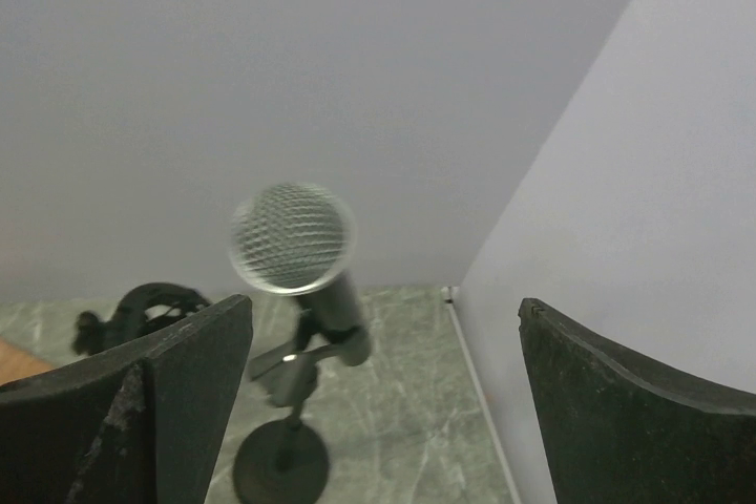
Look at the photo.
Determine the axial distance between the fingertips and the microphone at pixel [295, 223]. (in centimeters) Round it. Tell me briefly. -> 5 centimetres along the approach axis.
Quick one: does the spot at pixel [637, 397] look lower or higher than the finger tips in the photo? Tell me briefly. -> In the photo, the spot at pixel [637, 397] appears lower than the finger tips.
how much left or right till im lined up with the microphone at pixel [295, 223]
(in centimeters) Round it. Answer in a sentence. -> It comes to 4 centimetres left.
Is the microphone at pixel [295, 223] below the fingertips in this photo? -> No.
